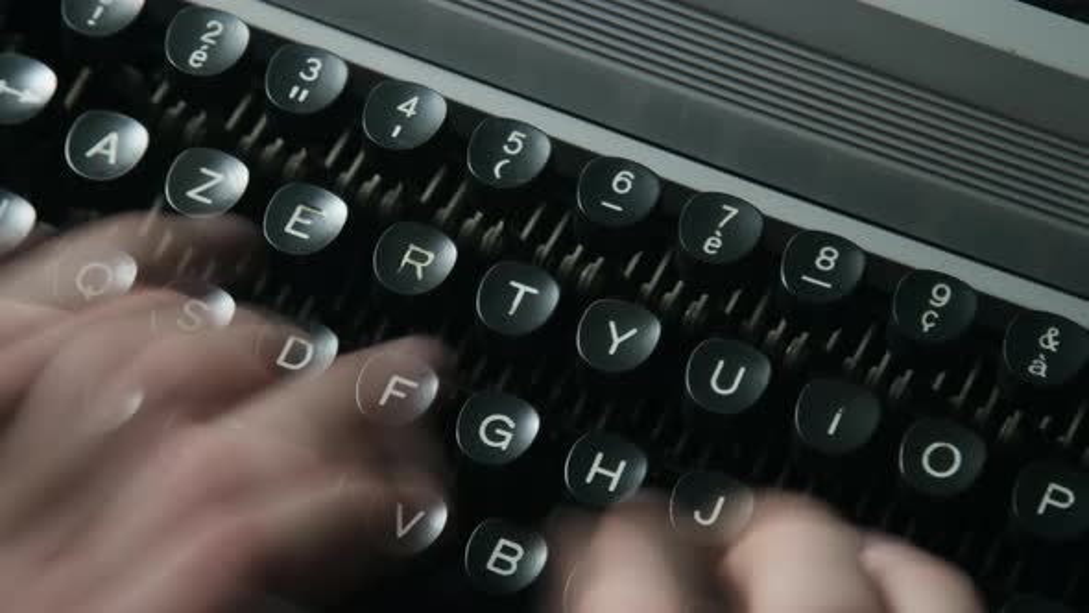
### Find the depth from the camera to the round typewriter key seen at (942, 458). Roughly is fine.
Depth: 40 centimeters.

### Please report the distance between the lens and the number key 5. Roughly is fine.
About 42 centimeters from the camera.

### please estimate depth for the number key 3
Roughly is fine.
That's 43 centimeters.

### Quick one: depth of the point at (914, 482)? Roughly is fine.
The depth is 39 centimeters.

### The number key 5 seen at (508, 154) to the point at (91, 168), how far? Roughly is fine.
About 7 centimeters apart.

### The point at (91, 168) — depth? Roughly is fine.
I'd estimate 43 centimeters.

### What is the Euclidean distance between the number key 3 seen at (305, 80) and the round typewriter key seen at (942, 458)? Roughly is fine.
It comes to 13 centimeters.

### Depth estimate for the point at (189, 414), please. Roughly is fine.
38 centimeters.

